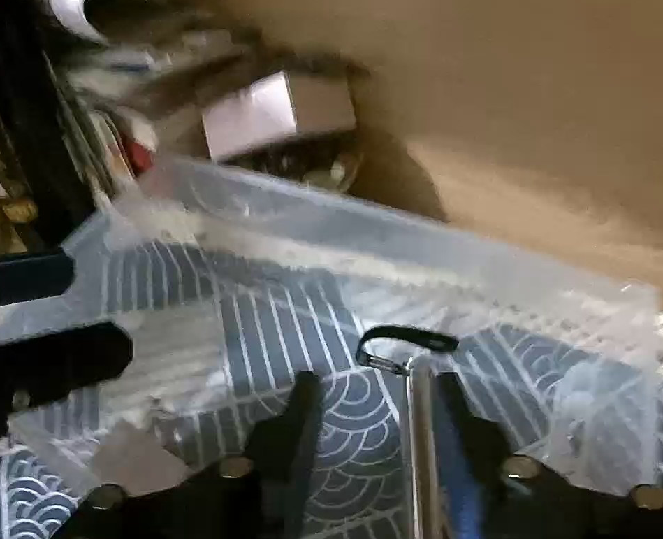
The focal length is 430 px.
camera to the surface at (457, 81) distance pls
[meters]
Roughly 0.230 m.
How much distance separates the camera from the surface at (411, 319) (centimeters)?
Approximately 22.9 cm.
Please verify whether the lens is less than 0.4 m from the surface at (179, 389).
Yes
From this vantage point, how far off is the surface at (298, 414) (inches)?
Looks like 3.9 in.
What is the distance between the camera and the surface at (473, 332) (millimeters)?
It's roughly 223 mm from the lens.
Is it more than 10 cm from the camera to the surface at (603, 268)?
Yes
